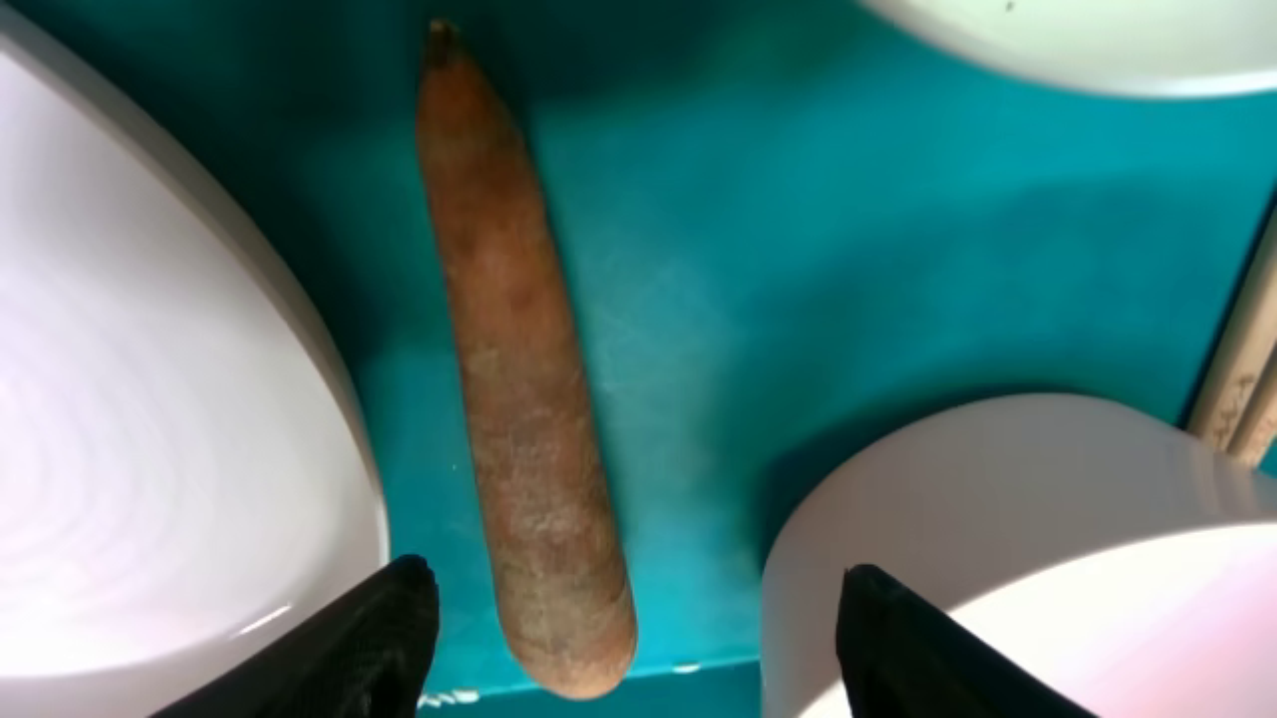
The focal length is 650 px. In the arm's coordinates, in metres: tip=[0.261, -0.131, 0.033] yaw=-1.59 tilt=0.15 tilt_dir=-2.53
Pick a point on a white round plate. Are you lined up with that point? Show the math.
White round plate: at (192, 511)
Going straight down, the gripper lands at: (618, 423)
Gap right in the image ≈ -0.083 m
Gap up in the image ≈ -0.014 m
Image right, in the arm's axes = (cos(yaw), sin(yaw)) = (cos(-1.59), sin(-1.59)) = (-0.019, -1.000)
Image up, in the arm's axes = (-sin(yaw), cos(yaw)) = (1.000, -0.019)
Move = gap right × image right + gap up × image up = -0.083 × (-0.019, -1.000) + (-0.014) × (1.000, -0.019) = (-0.012, 0.083) m
New position = tip + move = (0.261, -0.131) + (-0.012, 0.083) = (0.249, -0.048) m
Distance to move = √((-0.012)² + 0.083²) = 0.084 m
Lined up (within 0.02 m)? 0.084 ≥ 0.02, so no
